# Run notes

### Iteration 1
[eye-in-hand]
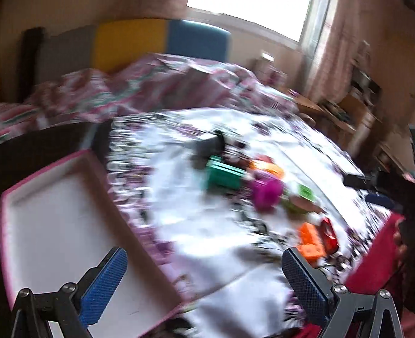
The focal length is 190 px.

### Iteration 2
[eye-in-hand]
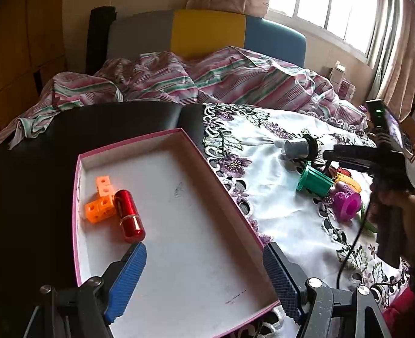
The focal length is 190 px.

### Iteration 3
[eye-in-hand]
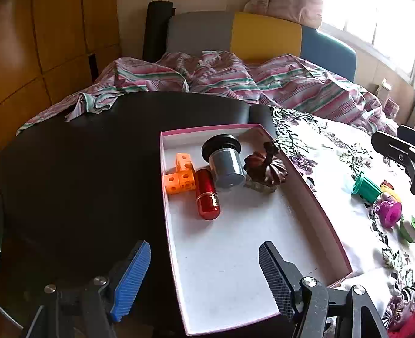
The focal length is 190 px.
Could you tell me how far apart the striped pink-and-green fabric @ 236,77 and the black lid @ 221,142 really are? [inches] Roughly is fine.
21 inches
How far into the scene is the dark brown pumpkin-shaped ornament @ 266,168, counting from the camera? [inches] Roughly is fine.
10 inches
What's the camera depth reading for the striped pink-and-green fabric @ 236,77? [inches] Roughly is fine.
26 inches
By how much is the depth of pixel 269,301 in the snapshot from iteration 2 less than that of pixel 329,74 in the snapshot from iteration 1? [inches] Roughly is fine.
46 inches
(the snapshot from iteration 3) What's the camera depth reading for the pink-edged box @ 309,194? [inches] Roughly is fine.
9 inches
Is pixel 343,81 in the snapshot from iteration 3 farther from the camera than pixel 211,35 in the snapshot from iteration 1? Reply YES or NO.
NO
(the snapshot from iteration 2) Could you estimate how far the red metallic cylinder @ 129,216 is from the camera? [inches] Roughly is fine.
8 inches
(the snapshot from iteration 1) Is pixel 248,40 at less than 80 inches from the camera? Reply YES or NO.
YES
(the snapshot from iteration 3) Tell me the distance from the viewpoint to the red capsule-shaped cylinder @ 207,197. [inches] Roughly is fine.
9 inches
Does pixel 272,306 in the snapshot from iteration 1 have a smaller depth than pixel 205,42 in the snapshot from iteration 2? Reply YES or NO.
YES
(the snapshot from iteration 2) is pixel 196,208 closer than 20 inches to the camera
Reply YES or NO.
YES
